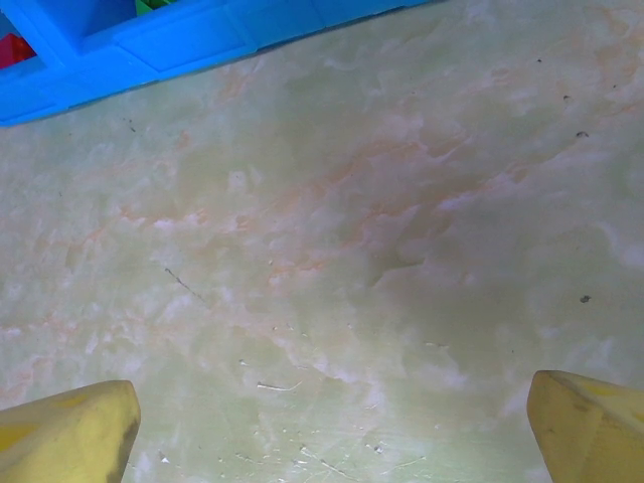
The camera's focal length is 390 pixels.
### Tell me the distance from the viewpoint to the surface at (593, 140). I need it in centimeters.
16.9cm

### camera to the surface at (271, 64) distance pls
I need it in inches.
9.5in

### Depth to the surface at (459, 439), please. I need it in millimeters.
167mm

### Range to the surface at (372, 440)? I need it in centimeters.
18.0cm

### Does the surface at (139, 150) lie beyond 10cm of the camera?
yes

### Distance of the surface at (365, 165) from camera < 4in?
no

